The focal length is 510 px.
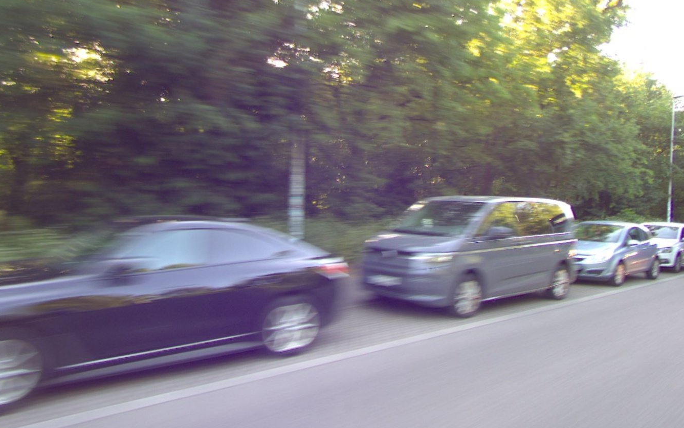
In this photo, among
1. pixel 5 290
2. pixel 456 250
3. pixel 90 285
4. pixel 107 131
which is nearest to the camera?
pixel 5 290

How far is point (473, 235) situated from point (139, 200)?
609 cm

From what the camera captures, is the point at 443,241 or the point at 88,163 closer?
the point at 443,241

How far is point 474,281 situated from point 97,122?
6.33 m

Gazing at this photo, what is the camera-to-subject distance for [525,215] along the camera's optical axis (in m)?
9.07

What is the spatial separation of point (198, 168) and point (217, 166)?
0.45 metres

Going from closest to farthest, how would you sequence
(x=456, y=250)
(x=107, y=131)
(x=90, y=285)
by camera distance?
(x=90, y=285), (x=456, y=250), (x=107, y=131)

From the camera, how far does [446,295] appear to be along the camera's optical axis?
24.9ft

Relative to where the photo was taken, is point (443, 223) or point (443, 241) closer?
point (443, 241)

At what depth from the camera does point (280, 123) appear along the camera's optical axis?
395 inches

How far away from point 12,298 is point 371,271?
5313 mm

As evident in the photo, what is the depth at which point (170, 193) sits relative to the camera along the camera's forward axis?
10.0 m

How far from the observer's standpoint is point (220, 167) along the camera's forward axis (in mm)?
10236

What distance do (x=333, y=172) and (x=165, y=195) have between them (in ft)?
14.0

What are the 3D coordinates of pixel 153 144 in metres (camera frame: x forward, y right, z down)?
(9.61, -3.66, -1.29)

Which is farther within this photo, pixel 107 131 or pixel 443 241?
pixel 107 131

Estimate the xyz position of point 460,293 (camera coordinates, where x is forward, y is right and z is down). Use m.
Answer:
(7.73, 1.76, 1.14)

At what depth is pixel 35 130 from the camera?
7.95 metres

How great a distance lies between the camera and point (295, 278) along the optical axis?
5.47 m

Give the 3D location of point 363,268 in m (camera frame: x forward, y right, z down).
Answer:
(8.35, 0.35, 0.86)

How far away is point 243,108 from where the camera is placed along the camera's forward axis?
37.8 feet

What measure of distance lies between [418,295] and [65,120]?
6110 millimetres

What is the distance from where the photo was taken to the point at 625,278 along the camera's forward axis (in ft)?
40.7
